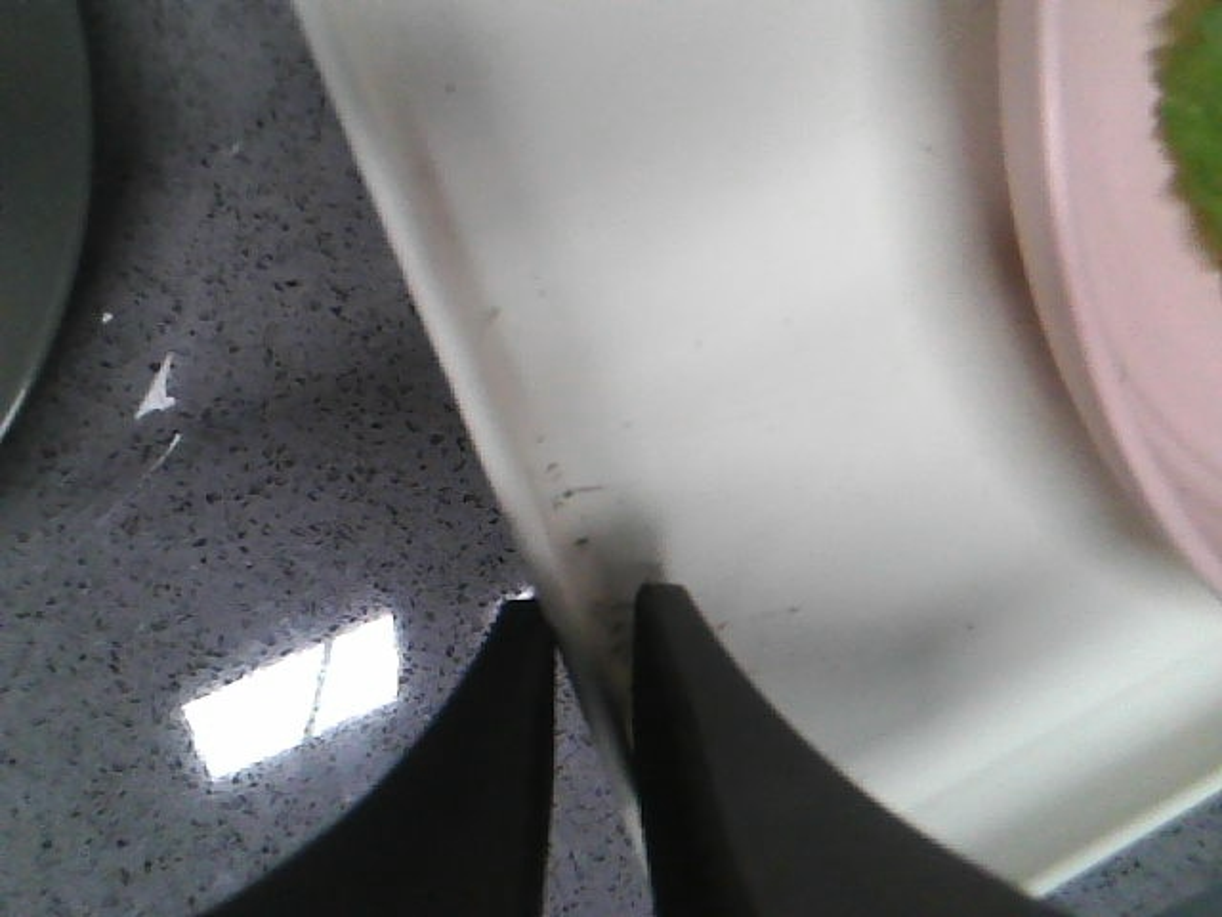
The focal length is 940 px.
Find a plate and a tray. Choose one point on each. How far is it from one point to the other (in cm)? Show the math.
Plate: pixel (1110, 289), depth ~ 12.3 cm
Tray: pixel (766, 289), depth ~ 12.4 cm
Offset across the image ~ 4.4 cm
Depth offset = 12.4 - 12.3 = 0.1 cm
Straight-line distance = sqrt(offset across the image**2 + depth offset**2) = sqrt(4.4**2 + 0.1**2) = 4.4 cm
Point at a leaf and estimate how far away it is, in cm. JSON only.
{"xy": [1196, 75], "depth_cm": 11.8}
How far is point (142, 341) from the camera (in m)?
0.191
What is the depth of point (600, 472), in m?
0.125
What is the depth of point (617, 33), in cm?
11.5
